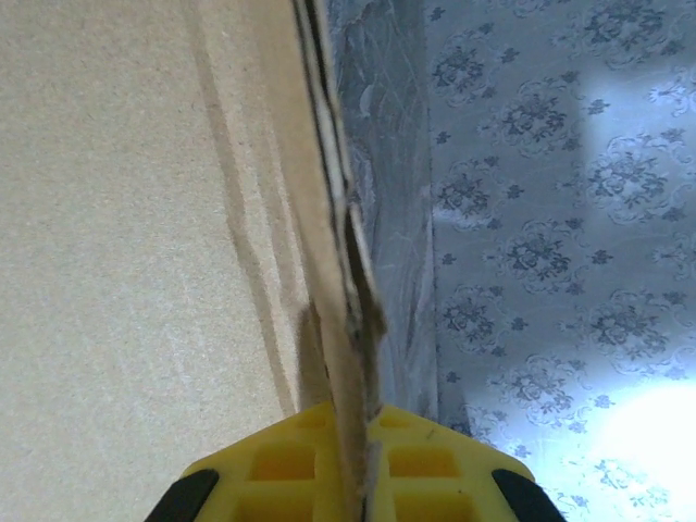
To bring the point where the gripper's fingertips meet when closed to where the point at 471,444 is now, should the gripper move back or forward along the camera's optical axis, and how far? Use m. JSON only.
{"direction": "back", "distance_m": 0.022}

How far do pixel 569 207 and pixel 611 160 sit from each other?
45mm

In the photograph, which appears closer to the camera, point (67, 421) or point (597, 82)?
point (67, 421)

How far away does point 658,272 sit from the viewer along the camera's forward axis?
1.014ft

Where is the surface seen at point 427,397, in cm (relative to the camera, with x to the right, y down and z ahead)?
(7.5, 13.0, 40.6)

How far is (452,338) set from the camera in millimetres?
413

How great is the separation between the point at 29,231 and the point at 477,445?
6.67 inches

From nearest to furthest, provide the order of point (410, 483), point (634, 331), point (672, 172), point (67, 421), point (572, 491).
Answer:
point (410, 483) < point (67, 421) < point (672, 172) < point (634, 331) < point (572, 491)

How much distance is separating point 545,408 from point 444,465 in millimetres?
346

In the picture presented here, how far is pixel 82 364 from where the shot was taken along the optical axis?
169 mm

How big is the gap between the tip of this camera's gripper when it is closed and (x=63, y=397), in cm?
13.4

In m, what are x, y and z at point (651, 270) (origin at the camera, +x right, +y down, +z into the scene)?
(0.224, 0.006, 0.311)

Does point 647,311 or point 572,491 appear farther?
point 572,491

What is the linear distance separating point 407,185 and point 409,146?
3.6 cm

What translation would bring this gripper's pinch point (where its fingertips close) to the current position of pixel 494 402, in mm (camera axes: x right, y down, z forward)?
(133, 96, 299)

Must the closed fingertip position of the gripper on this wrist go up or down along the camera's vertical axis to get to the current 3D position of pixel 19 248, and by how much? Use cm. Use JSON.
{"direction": "up", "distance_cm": 4.0}

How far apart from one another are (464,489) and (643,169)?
13.26 inches

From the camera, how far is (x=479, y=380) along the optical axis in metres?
0.399

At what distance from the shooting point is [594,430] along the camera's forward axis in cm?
34.2

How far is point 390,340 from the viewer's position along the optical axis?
35.6cm

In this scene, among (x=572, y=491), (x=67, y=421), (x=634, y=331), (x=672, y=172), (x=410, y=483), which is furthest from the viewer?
(x=572, y=491)

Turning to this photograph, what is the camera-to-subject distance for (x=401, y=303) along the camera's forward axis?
0.370 meters

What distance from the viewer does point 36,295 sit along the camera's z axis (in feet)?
0.517

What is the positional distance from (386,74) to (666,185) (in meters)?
0.227

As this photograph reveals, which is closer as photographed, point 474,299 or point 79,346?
point 79,346

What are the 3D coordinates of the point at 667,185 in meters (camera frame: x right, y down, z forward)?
(0.229, -0.055, 0.302)

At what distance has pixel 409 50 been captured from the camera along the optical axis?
0.383 metres
